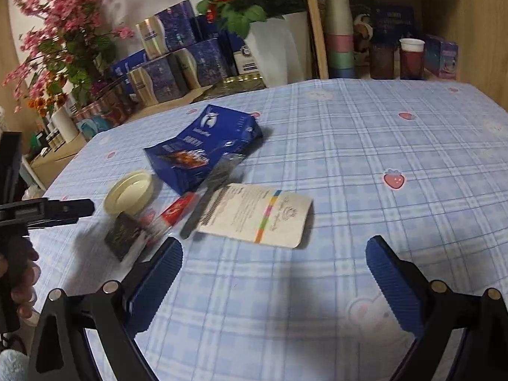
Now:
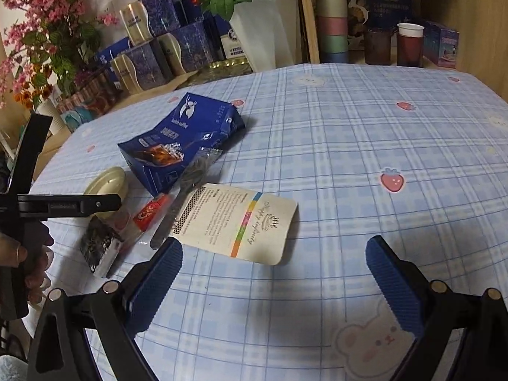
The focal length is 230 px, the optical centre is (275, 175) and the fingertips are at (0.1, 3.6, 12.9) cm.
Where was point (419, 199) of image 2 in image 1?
[418, 194]
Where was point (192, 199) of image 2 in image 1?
[219, 196]
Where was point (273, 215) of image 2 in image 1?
[292, 207]
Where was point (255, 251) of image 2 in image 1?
[277, 237]
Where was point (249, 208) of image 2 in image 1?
[270, 202]
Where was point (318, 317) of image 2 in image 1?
[332, 293]
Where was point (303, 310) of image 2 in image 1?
[319, 286]
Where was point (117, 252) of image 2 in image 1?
[145, 244]
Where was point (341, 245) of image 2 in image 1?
[351, 232]
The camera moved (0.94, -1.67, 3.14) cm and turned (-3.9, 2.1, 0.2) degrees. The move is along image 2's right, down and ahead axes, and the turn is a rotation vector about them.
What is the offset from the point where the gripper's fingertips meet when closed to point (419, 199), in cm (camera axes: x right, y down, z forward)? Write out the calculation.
Same point in image 1: (418, 194)
Lens distortion: significant, but it mostly cancels in the depth
Without the rotation = (418, 194) rotated by (3.9, -2.1, -0.2) degrees = (406, 178)
Disparity in y = 178 - 199 = -21 px
Pixels from centre = 178 - 175 = 3 px
Depth = (focal length · move down - pixels from centre · move ahead) / disparity = (230 · (-1.67) - 3 · 3.14) / (-21) = (-384.1 - 9.42) / (-21) = -393.52 / (-21) = 18.7 cm
Right of the camera ≈ 13.7 cm
Down from the camera ≈ 2.3 cm
Offset = (right, down, depth) - fingertips = (13.7, 2.3, 18.7) - (0.1, 3.6, 12.9) = (13.6, -1.3, 5.8) cm
Between the fingers? no
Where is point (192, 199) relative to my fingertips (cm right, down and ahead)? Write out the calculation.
Same point in image 1: (219, 196)
Lens distortion: too large to triangulate
Depth by eye ≈ 20.7 cm
Right of the camera ≈ -7.8 cm
Down from the camera ≈ 2.3 cm
Offset = (right, down, depth) - fingertips = (-7.8, 2.3, 20.7) - (0.1, 3.6, 12.9) = (-7.9, -1.3, 7.8) cm
Between the fingers? no
